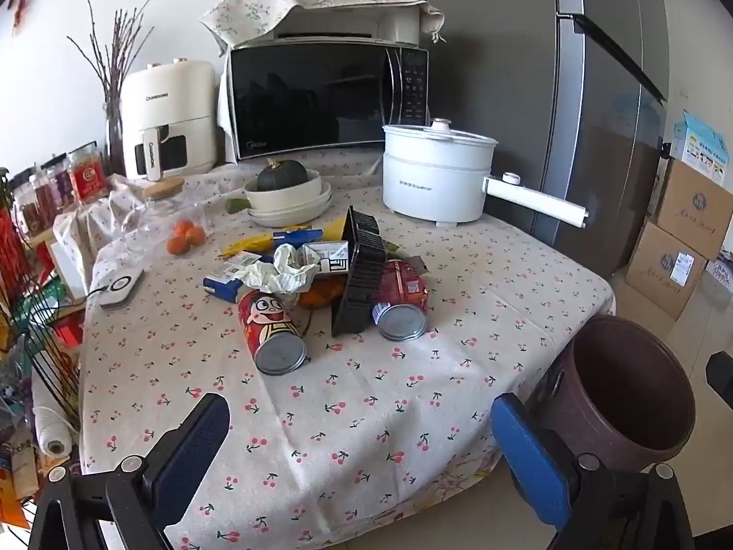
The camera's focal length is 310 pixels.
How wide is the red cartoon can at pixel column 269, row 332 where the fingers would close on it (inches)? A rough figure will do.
2 in
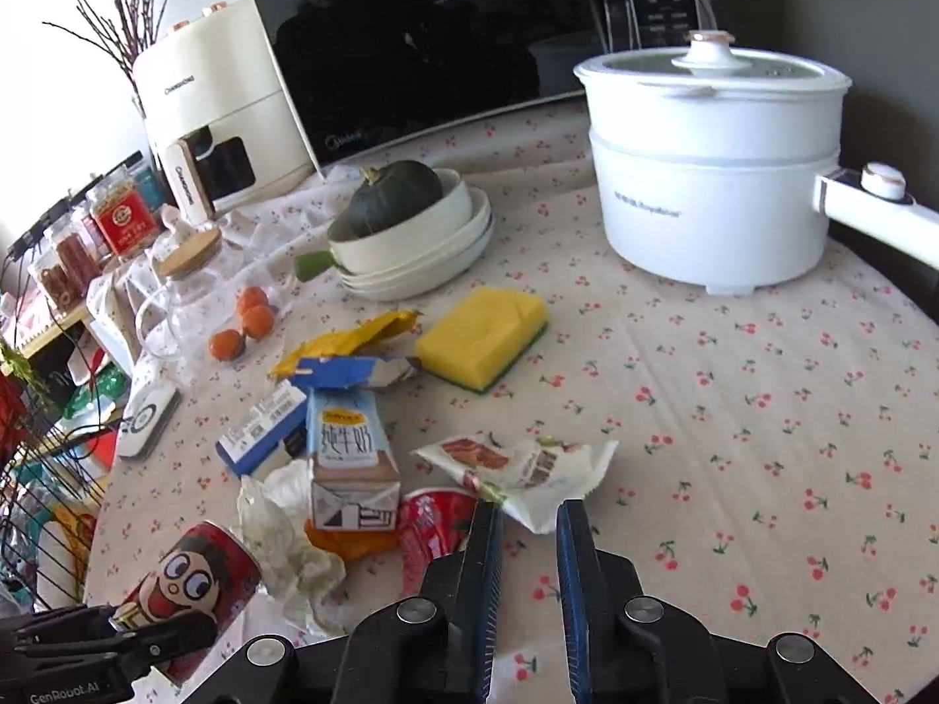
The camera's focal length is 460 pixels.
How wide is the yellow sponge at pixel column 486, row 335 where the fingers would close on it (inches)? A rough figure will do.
4 in
